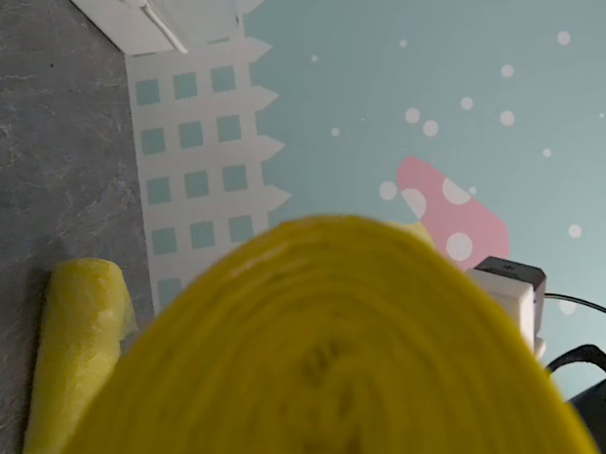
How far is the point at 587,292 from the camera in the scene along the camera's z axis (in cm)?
61.2

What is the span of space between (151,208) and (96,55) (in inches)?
7.80

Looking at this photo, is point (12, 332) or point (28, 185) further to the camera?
point (28, 185)

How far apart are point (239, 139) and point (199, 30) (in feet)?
0.463

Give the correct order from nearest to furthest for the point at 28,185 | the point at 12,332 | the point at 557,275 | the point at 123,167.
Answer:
the point at 12,332
the point at 28,185
the point at 123,167
the point at 557,275

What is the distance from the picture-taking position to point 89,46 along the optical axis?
1.755ft

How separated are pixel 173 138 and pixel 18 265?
0.312 metres

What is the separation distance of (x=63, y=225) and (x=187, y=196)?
22.9 cm

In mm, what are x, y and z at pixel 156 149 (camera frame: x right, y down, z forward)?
(-177, -94, 688)

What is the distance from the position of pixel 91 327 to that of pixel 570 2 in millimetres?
612

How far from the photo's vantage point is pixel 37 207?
430mm

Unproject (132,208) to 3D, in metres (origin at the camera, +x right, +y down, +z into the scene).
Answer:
(-0.174, -0.022, 0.588)

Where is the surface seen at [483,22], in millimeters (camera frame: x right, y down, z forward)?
(225, -238, 628)

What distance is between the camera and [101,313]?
0.413 m

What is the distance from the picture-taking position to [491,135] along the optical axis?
62.7 centimetres

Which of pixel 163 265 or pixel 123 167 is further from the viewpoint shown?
pixel 163 265

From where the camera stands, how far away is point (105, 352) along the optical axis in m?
0.412

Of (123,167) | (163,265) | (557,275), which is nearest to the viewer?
(123,167)

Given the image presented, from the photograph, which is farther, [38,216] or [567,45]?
[567,45]

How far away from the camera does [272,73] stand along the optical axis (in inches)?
26.26

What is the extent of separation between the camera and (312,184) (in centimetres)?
66.0

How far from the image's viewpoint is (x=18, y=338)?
39.7 centimetres

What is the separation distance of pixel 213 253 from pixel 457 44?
1.260ft
